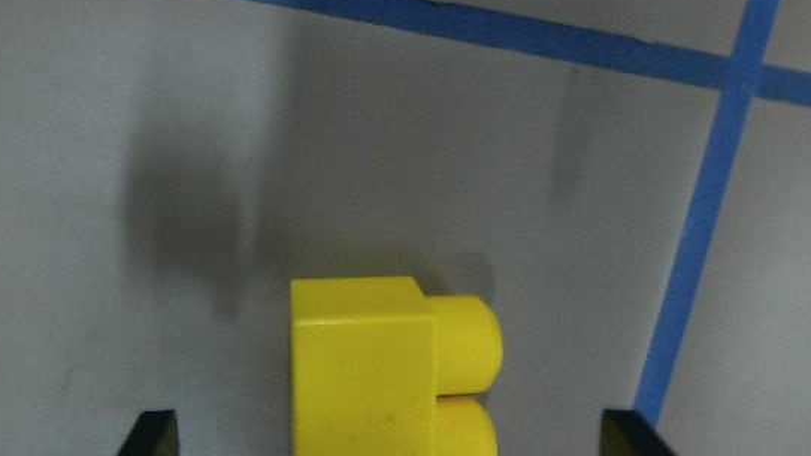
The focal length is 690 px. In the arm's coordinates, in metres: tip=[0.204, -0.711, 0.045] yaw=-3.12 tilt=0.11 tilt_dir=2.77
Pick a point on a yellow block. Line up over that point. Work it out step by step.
Yellow block: at (381, 446)
Spot straight below the gripper: (380, 380)
Offset right in the image ≈ 0.001 m
Offset up in the image ≈ -0.019 m
Image right, in the arm's axes = (cos(yaw), sin(yaw)) = (cos(-3.12), sin(-3.12)) = (-1.000, -0.022)
Image up, in the arm's axes = (-sin(yaw), cos(yaw)) = (0.022, -1.000)
Move = offset right × image right + offset up × image up = 0.001 × (-1.000, -0.022) + (-0.019) × (0.022, -1.000) = (-0.001, 0.019) m
New position = tip + move = (0.204, -0.711) + (-0.001, 0.019) = (0.203, -0.692) m
Distance to move = √((-0.001)² + 0.019²) = 0.019 m
Lined up already (within 0.02 m)? 0.019 < 0.02, so yes
